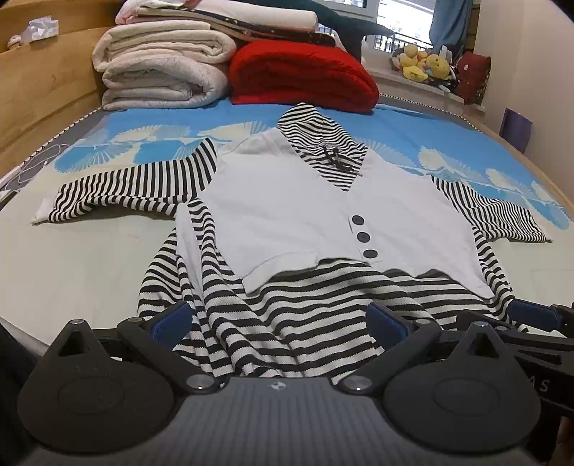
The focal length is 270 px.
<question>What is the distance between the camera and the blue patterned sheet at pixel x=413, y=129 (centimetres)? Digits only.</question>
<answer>86.4</answer>
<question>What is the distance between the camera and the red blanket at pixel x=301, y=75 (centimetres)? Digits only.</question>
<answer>82.2</answer>
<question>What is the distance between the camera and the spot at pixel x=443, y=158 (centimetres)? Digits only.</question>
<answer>69.4</answer>
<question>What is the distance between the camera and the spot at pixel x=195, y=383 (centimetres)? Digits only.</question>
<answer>5.8</answer>
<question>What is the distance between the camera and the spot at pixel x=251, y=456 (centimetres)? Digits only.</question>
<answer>3.7</answer>
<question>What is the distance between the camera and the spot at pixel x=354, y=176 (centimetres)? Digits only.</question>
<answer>52.8</answer>
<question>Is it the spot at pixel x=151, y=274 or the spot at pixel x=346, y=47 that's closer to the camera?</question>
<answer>spot at pixel x=151, y=274</answer>
